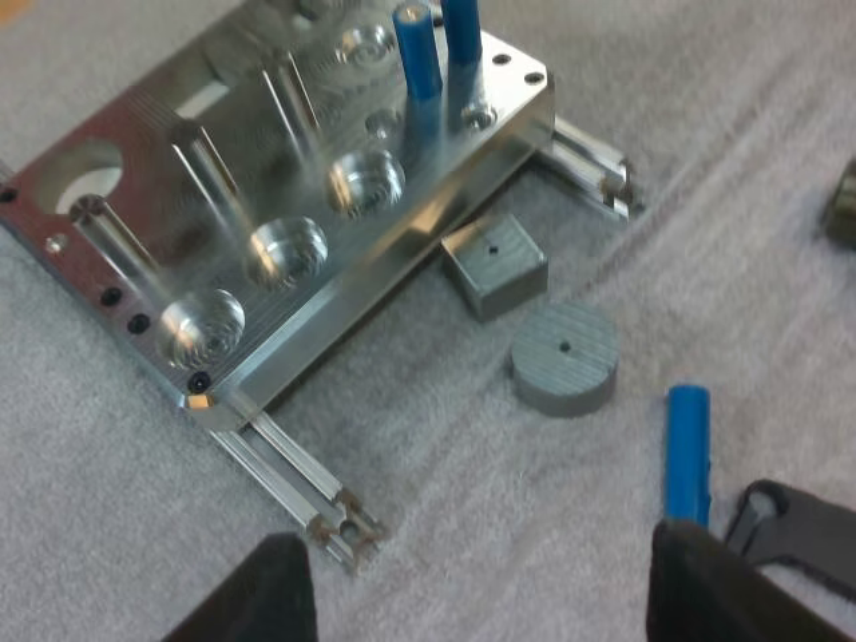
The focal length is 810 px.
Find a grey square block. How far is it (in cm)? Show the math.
Pixel: (494, 265)
Edge pixels: (473, 222), (517, 305)
Span in pixels = √((517 - 473)² + (305 - 222)²) = 94 px
Physical span ≈ 4.7 cm
Distance = focal length × physical span / span in pixels = 810 × 4.7 / 94 = 40.5 cm
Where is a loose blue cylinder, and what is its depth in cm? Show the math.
Pixel: (689, 454)
Edge pixels: (664, 456), (710, 456)
Span in pixels = 710 - 664 = 46 px
Physical span ≈ 2.0 cm
Distance = focal length × physical span / span in pixels = 810 × 2.0 / 46 = 35.2 cm
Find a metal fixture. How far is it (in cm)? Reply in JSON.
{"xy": [309, 175], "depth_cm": 40.1}
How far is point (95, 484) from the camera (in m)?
0.400
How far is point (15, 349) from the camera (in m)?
0.442
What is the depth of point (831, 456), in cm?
36.2
